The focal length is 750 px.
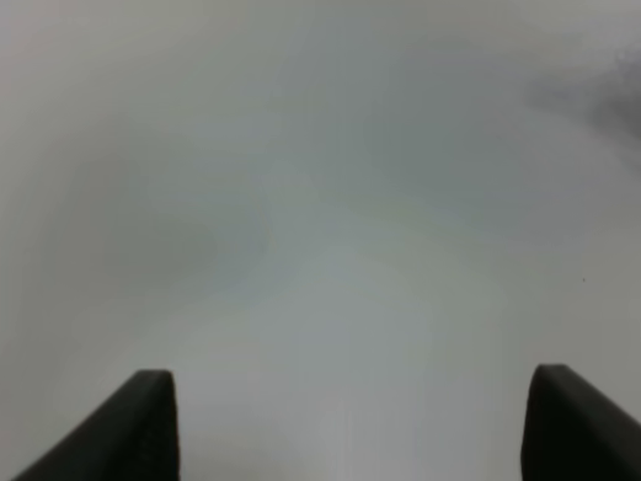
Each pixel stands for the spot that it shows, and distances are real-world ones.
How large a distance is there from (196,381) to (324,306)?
0.075 m

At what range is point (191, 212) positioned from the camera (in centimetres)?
41.0

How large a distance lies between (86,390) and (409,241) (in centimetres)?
18.3

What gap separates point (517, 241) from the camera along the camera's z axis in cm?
41.6

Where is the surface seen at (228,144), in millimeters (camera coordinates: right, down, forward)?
(-53, -55, 430)

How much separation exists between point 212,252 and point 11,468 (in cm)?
13.9

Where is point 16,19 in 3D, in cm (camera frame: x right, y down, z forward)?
(-18.5, -13.5, 46.0)

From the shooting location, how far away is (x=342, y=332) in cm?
38.6

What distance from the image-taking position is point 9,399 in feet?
1.196

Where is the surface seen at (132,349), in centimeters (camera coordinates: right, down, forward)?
(-9.4, 5.5, 37.6)

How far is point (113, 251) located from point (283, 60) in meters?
0.157

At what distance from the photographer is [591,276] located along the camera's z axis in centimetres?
41.1

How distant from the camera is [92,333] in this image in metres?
0.379

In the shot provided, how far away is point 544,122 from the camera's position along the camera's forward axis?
0.453m

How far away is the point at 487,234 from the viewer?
1.367 ft

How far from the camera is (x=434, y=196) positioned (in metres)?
0.425

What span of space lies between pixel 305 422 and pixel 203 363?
59 millimetres

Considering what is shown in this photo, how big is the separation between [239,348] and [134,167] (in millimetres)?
121
